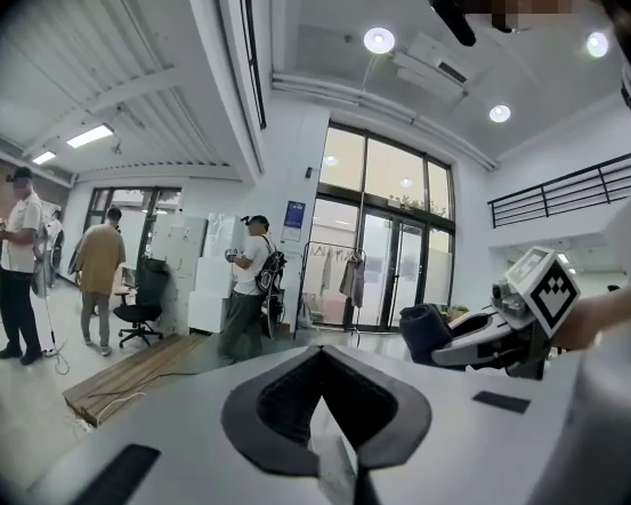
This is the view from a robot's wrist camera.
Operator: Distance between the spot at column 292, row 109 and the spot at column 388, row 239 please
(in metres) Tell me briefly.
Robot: About 3.32 m.
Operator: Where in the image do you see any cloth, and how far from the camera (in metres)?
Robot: column 426, row 331, 0.17 m
